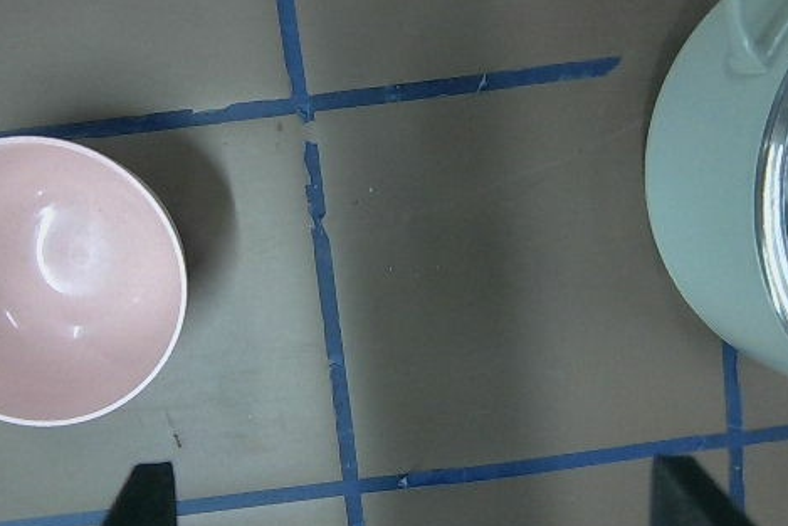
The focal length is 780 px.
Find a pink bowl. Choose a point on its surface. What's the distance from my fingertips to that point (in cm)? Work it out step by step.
Where the fingertips would meet: pixel (407, 479), depth ≈ 16.0 cm
Pink bowl: pixel (37, 269), depth ≈ 44.6 cm
Forward = object depth - fingertip depth = 44.6 - 16.0 = 28.6 cm
Right of the fingertips ≈ -19.1 cm
Down from the fingertips ≈ -1.7 cm
Straight-line distance = √(forward² + right² + down²) = √(28.6² + (-19.1)² + (-1.7)²) = 34.4 cm
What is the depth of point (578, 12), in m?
0.44
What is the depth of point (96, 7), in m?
0.44
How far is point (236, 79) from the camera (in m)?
0.44
